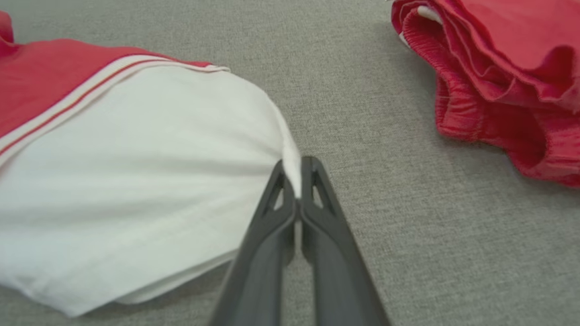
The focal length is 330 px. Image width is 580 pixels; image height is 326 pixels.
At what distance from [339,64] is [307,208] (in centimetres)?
15.2

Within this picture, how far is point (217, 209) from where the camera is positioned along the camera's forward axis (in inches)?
4.91

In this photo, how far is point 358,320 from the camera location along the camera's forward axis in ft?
0.193

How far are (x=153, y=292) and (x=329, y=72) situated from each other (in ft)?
0.500

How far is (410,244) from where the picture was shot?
0.455ft

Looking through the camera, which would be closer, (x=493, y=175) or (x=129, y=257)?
(x=129, y=257)

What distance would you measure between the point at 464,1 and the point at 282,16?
5.39 inches

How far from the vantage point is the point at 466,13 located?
0.499 ft

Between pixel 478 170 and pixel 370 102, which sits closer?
pixel 478 170

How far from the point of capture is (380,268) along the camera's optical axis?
13.3 cm

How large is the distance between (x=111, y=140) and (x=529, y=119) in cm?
17.9

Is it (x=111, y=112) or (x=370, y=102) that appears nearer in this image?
(x=111, y=112)

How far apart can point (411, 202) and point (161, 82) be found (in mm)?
129

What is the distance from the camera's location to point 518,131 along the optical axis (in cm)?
15.0

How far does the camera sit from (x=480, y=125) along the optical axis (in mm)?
154

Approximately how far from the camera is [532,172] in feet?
0.481

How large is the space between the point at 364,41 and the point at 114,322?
0.700 feet

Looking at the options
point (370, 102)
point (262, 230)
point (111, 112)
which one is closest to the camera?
point (262, 230)

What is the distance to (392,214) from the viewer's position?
14.6 cm

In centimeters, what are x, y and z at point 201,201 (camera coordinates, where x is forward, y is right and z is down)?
(12.6, -3.4, 1.5)

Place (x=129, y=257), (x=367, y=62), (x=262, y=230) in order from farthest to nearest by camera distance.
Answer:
(x=367, y=62)
(x=129, y=257)
(x=262, y=230)

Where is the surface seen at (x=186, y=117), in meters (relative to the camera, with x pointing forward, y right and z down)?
(0.142, -0.045, -0.020)

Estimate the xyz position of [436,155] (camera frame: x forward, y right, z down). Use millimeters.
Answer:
(165, 73, -4)
